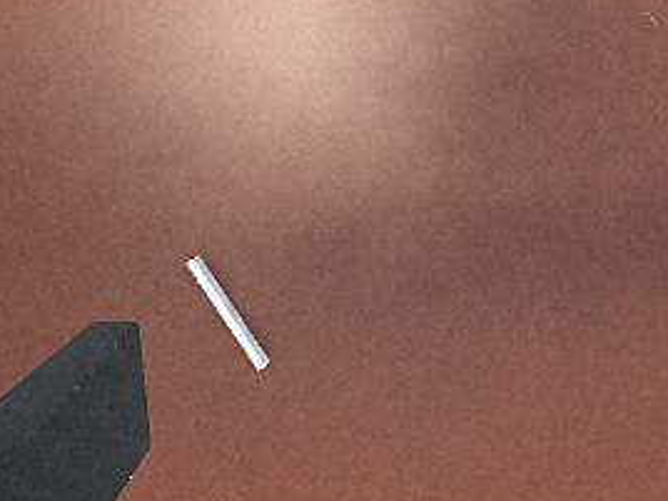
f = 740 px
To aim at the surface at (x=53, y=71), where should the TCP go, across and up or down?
Left: 4.2 in and up: 1.5 in.

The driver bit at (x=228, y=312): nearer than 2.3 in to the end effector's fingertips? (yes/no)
No.

